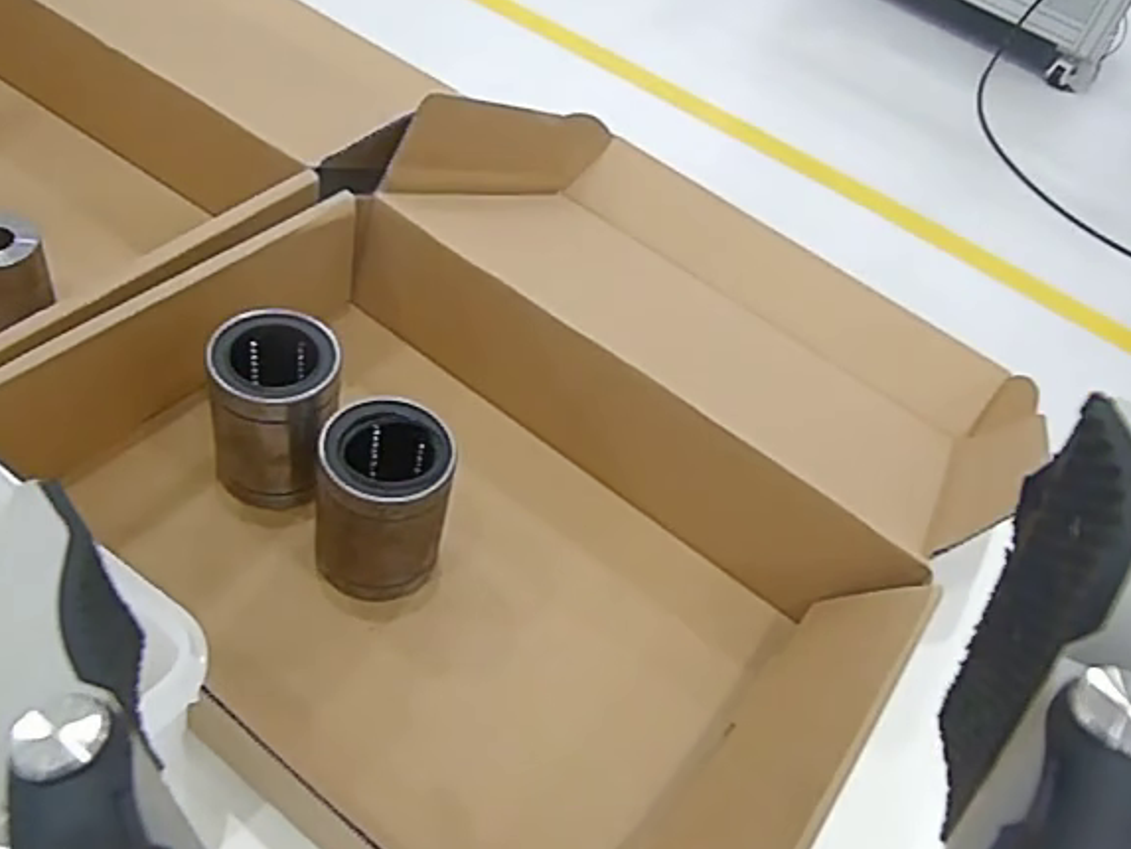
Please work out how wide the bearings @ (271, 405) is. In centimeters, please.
Maybe 4.6 centimeters.
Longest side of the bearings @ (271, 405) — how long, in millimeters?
I'd put the bearings @ (271, 405) at 86 millimeters.
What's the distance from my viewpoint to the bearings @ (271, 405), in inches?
Around 14.4 inches.
